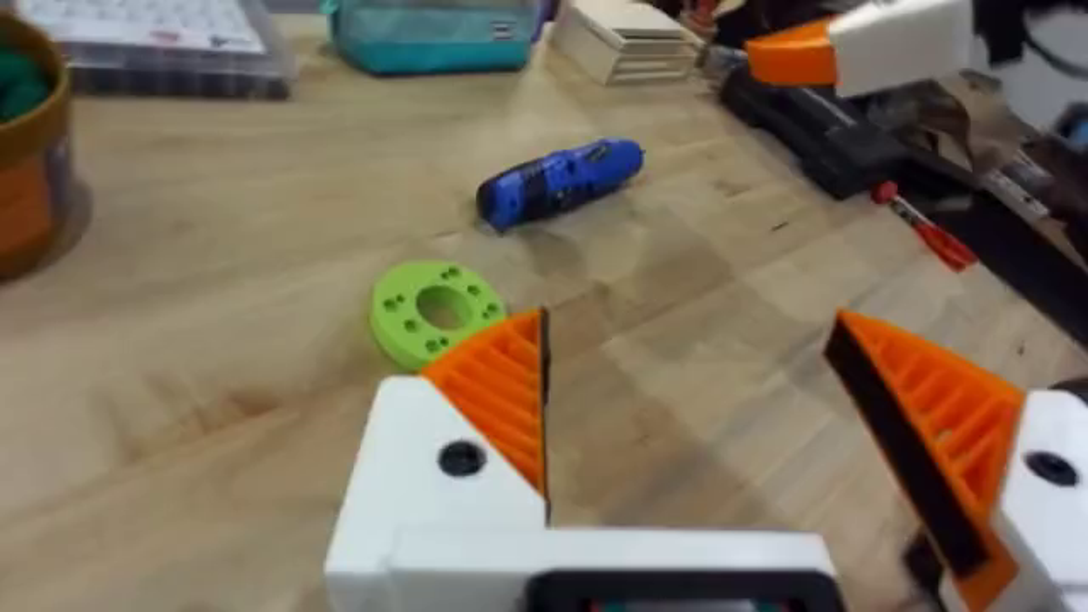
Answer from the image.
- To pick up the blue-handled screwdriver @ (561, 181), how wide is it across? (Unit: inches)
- 2.0 inches
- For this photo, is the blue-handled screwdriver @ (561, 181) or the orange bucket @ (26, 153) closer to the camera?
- The orange bucket
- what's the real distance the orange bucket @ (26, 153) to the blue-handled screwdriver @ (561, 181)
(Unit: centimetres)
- 35.1 centimetres
